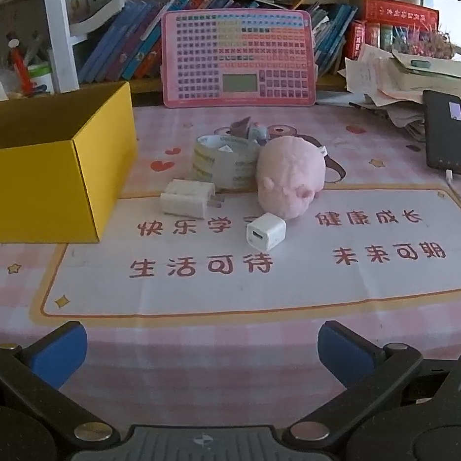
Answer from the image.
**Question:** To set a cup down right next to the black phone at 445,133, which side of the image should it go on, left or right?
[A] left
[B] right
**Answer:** B

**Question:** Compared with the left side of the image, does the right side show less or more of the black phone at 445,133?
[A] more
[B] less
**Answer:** A

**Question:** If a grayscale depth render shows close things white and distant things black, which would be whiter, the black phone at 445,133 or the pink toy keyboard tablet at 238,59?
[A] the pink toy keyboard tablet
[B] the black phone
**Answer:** B

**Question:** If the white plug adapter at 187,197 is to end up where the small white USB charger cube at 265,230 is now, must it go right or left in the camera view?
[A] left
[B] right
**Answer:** B

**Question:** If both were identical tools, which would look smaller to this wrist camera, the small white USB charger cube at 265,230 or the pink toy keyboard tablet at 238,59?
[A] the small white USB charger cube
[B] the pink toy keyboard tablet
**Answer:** B

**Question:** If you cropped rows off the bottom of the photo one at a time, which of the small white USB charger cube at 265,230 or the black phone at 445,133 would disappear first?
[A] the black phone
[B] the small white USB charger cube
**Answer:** B

